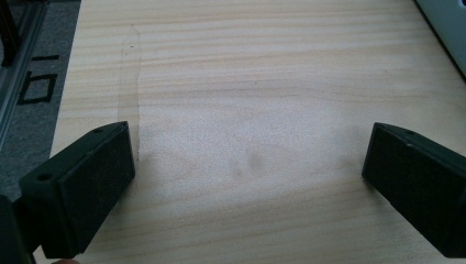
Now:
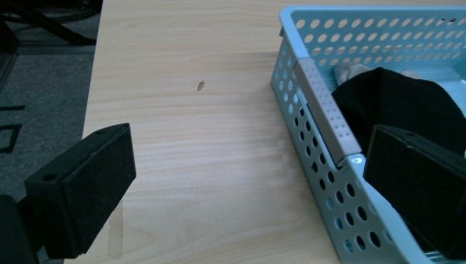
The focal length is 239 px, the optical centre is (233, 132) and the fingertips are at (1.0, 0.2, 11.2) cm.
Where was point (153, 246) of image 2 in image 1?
[190, 180]
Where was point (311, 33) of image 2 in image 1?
out of view
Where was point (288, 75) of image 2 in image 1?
out of view
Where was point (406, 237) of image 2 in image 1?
out of view
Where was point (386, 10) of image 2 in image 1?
out of view
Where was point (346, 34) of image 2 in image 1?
out of view
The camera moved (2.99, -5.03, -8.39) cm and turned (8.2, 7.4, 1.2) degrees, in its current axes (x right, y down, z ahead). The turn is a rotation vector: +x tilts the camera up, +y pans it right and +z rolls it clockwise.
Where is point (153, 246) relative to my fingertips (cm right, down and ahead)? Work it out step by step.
In image 1: (190, 180)
Lens distortion: small
With the camera's turn undone = (190, 180) rotated by (-8.2, -7.4, -1.2) degrees = (156, 221)
Disparity in y = 221 - 246 = -25 px
Pixels from centre = 221 - 132 = 89 px
Depth = (focal length · move down - pixels from centre · move ahead) / disparity = (239 · (-5.03) - 89 · (-8.39)) / (-25) = (-1202.17 - (-746.71)) / (-25) = -455.46 / (-25) = 18.2 cm
Right of the camera = (x - centre x) · depth / focal length = (153 - 233) · 18.2 / 239 = -6.1 cm
Down from the camera = (y - centre y) · depth / focal length = (246 - 132) · 18.2 / 239 = 8.7 cm
From the fingertips = (right, down, depth) - fingertips = (-6.1, 8.7, 18.2) - (1.0, 0.2, 11.2) = (-7.1, 8.5, 7.0) cm
Between the fingers? no
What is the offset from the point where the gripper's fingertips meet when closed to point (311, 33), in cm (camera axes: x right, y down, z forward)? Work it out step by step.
In image 1: out of view, so can't triangulate
Estimated depth ≈ 23.3 cm
Right of the camera = (x - centre x) · depth / focal length = (311 - 233) · 23.3 / 239 = 7.6 cm
Down from the camera = (y - centre y) · depth / focal length = (33 - 132) · 23.3 / 239 = -9.7 cm
From the fingertips = (right, down, depth) - fingertips = (7.6, -9.7, 23.3) - (1.0, 0.2, 11.2) = (6.6, -9.9, 12.1) cm
Between the fingers? no
